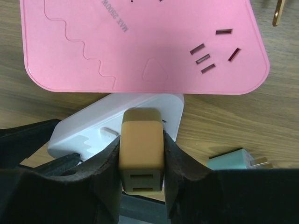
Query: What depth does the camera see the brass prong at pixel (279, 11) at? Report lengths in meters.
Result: Roughly 0.102 meters
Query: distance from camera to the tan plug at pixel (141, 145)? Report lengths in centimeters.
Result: Roughly 11.0 centimeters
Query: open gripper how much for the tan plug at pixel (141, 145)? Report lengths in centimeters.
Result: Roughly 2.6 centimeters
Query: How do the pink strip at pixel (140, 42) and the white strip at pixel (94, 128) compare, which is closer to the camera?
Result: The pink strip
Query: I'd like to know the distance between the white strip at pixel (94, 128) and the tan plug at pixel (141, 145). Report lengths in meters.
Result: Roughly 0.054 meters
